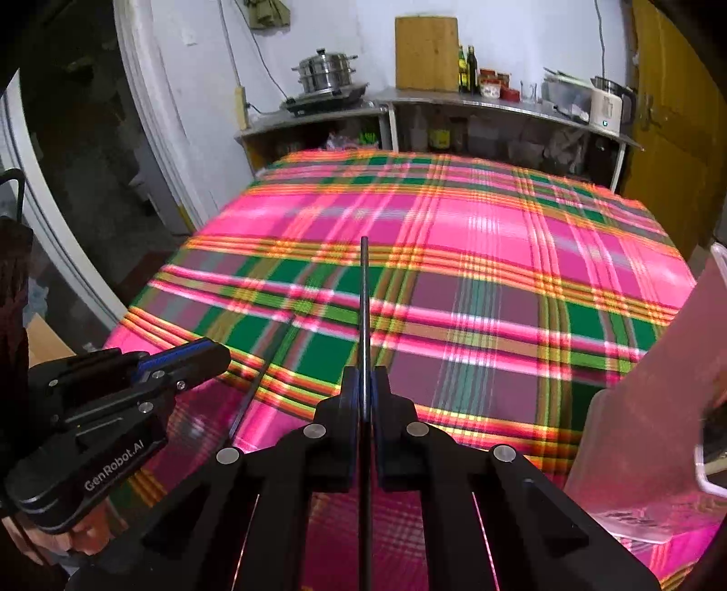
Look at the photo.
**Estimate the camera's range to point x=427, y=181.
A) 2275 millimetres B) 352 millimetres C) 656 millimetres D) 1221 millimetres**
B)

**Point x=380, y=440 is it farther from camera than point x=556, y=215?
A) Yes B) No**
B)

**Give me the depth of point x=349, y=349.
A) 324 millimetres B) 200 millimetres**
B)

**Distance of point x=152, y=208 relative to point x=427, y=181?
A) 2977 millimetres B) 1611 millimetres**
A)

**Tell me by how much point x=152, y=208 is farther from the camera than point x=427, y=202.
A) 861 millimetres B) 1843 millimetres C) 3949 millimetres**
B)

